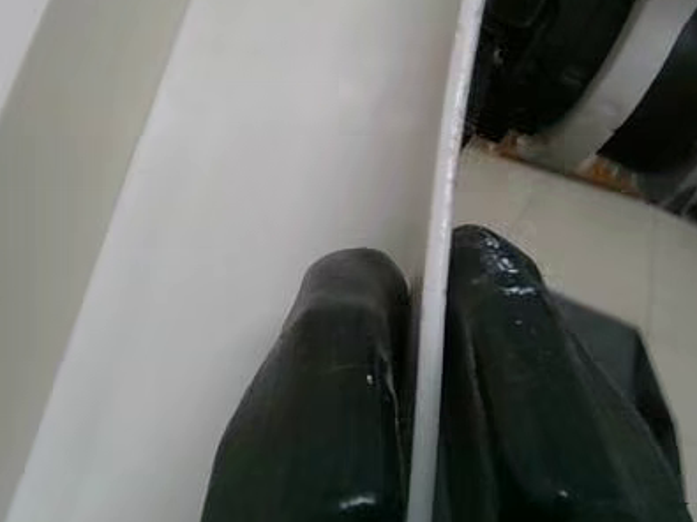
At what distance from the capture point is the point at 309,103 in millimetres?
145

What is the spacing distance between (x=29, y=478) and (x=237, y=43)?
0.094m

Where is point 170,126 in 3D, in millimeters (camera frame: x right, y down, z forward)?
(-37, -28, 147)

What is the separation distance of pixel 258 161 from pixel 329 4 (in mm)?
41

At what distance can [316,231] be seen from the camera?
13.3cm

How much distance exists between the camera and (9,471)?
120mm

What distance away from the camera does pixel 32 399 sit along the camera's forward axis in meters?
0.125

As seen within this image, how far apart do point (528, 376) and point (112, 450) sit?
81 millimetres

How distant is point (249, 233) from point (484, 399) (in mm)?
78

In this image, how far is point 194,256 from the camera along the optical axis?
0.134 meters

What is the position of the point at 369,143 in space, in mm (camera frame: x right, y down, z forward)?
(4, -23, 140)

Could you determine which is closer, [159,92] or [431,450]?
[431,450]

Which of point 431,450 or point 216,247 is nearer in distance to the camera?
point 431,450

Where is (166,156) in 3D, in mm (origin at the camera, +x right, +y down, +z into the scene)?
(-37, -21, 144)

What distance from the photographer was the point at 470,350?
2.75 inches

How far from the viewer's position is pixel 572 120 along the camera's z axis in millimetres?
172

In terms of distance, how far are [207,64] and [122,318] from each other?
0.058 metres

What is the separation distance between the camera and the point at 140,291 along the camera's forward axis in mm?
132

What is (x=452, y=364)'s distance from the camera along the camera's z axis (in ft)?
0.241
